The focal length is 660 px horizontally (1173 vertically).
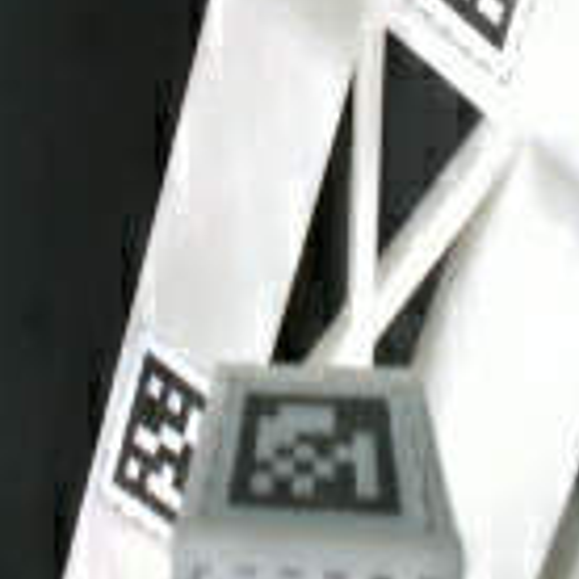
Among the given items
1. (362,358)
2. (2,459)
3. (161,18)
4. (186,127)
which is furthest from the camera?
(2,459)

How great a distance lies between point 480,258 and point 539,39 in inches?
1.18

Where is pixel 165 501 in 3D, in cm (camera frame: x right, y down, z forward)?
(-2.8, 2.7, 15.0)

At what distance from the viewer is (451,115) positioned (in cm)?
24.3

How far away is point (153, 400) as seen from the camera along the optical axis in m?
0.146

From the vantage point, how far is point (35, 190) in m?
0.241

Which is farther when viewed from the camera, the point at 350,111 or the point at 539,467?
the point at 350,111

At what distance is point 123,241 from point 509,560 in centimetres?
15.0

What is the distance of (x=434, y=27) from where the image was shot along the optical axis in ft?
0.480

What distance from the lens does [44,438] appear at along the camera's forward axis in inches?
10.12

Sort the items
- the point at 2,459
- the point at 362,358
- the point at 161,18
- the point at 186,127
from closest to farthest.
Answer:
the point at 186,127 < the point at 362,358 < the point at 161,18 < the point at 2,459

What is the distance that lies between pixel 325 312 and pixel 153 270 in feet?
0.396

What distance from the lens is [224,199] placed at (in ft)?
0.456

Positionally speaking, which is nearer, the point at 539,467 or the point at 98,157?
the point at 539,467

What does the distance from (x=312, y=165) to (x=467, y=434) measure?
2.13 inches

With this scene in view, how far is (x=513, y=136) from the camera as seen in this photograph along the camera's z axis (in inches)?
5.99

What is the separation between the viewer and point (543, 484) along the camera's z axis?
0.158 meters

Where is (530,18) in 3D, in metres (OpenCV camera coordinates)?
(0.052, -0.033, 0.147)

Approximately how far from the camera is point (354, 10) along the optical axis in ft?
0.459

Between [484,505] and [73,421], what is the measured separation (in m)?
0.163

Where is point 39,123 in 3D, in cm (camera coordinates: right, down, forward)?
(-9.0, -3.4, 23.8)

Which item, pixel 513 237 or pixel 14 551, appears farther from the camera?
pixel 14 551
